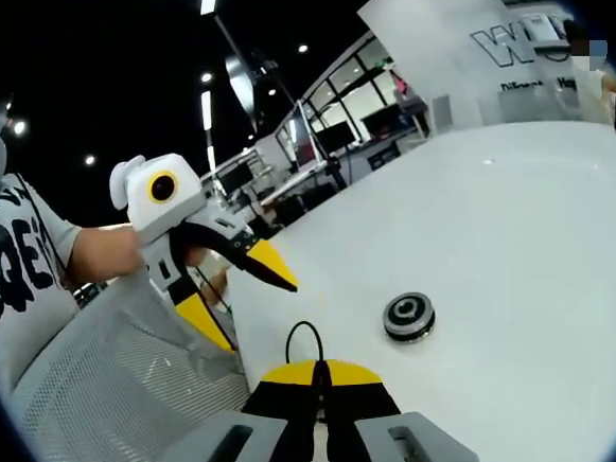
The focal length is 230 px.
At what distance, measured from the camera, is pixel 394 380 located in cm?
12.2

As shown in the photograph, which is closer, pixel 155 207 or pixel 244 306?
pixel 155 207

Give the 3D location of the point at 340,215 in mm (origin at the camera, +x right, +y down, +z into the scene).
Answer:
(76, -36, 519)

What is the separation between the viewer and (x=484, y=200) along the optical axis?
0.835 feet

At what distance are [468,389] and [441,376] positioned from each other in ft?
0.074

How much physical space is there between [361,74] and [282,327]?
3.762 metres

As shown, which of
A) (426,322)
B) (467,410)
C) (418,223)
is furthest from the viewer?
(418,223)

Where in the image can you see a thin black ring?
(303, 339)

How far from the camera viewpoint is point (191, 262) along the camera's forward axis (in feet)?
0.731

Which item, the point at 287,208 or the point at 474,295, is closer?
the point at 474,295

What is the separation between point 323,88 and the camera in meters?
3.534

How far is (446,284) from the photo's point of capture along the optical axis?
0.573ft

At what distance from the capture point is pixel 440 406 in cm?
8.6

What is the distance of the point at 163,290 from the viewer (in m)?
0.143

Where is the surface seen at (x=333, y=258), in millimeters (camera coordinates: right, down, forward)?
(39, 42, 345)

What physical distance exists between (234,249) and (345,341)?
12.5cm

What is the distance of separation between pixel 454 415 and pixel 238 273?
52.4 centimetres

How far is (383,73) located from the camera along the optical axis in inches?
101.02
